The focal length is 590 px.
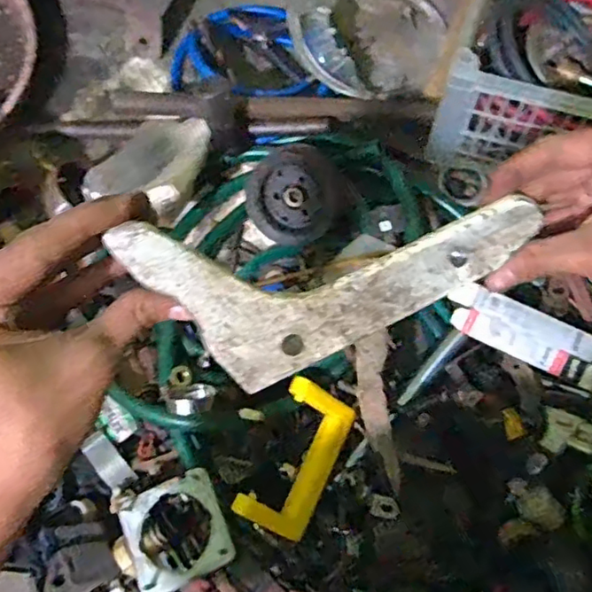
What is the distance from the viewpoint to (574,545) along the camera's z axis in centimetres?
51.7

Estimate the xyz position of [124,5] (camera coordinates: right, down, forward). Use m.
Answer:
(-0.217, -0.368, 0.745)

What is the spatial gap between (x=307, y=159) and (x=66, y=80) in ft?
1.158

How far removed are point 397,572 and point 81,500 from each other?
12.10 inches

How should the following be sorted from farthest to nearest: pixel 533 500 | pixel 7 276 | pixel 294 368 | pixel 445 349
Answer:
1. pixel 445 349
2. pixel 533 500
3. pixel 294 368
4. pixel 7 276

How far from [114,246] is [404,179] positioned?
0.463 meters

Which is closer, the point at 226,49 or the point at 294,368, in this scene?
the point at 294,368

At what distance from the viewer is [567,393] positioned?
1.886ft

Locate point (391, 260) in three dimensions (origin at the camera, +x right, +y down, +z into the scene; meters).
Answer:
(0.046, -0.017, 0.285)

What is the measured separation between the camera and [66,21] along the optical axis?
30.55 inches

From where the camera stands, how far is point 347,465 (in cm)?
57.9

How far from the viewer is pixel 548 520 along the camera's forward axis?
0.528 metres

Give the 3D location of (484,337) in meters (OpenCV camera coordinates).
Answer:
(0.190, 0.042, 0.595)

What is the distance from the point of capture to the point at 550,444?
0.559 m

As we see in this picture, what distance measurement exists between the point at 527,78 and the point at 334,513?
46.3 cm

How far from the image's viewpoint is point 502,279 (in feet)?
1.018

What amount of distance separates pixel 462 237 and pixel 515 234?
1.20 inches

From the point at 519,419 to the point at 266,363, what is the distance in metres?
0.383

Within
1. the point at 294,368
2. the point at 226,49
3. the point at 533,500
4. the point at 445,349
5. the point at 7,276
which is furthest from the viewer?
the point at 226,49

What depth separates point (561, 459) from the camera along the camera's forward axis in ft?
1.806

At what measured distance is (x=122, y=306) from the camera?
25.9 centimetres

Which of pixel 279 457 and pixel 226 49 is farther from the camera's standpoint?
pixel 226 49

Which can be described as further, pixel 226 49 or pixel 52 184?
pixel 226 49
